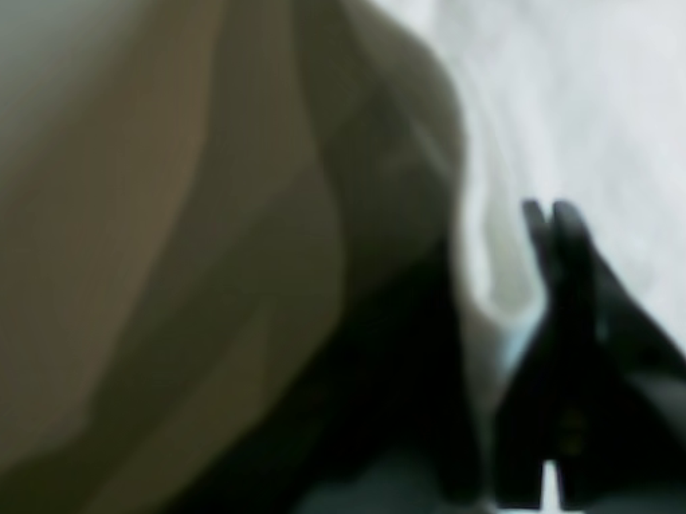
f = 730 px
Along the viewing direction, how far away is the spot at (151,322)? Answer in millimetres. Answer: Approximately 107 mm
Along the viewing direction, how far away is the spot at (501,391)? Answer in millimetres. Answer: Approximately 94 mm
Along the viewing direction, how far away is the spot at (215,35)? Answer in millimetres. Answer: Approximately 117 mm
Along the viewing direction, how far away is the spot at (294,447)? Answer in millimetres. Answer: Approximately 74 mm
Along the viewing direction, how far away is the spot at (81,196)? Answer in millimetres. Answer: Approximately 105 mm
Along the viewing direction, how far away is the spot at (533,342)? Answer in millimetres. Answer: Approximately 94 mm
